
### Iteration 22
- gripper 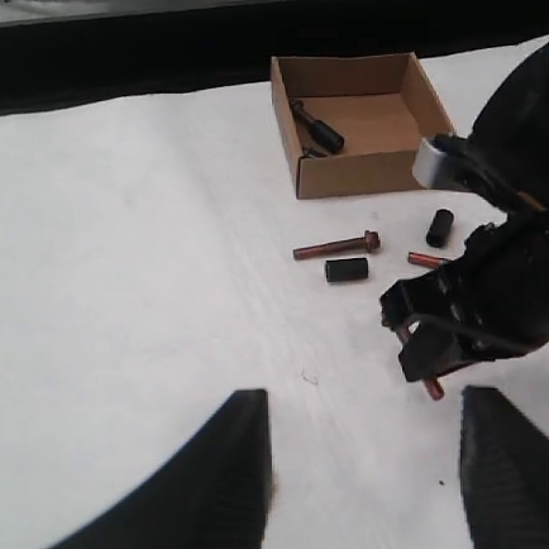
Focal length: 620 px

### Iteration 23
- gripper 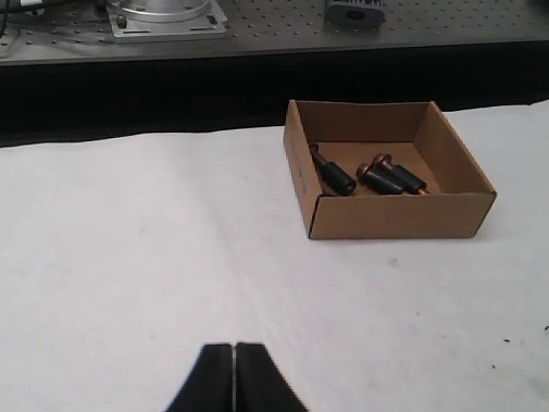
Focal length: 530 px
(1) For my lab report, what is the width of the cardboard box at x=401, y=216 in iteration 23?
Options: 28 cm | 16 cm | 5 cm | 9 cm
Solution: 16 cm
